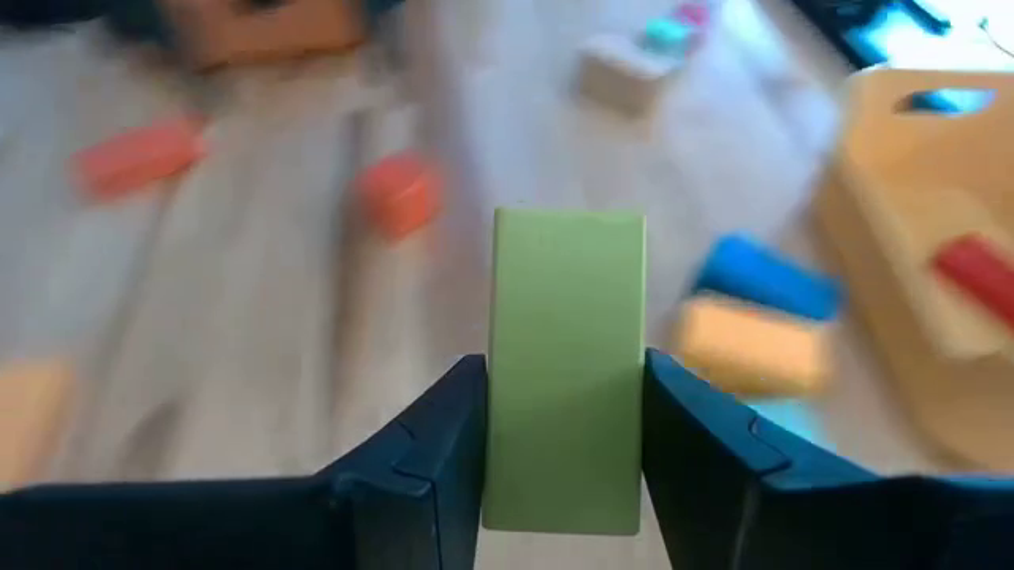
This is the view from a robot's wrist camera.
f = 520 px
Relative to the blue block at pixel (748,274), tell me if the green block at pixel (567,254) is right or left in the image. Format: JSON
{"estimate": "left"}
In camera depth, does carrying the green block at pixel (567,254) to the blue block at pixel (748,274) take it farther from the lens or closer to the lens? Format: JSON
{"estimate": "farther"}
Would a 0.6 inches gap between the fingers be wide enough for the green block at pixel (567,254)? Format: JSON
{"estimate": false}
